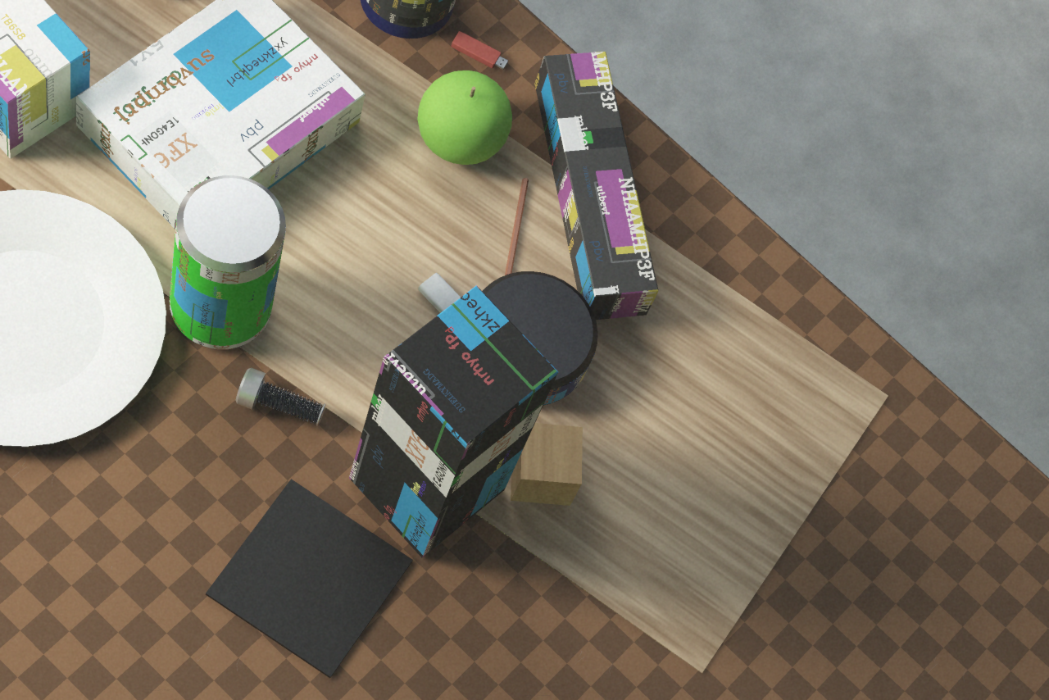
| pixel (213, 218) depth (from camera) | 1.44 m. |
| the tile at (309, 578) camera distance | 1.49 m. |
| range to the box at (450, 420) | 1.34 m. |
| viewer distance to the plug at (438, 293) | 1.58 m. |
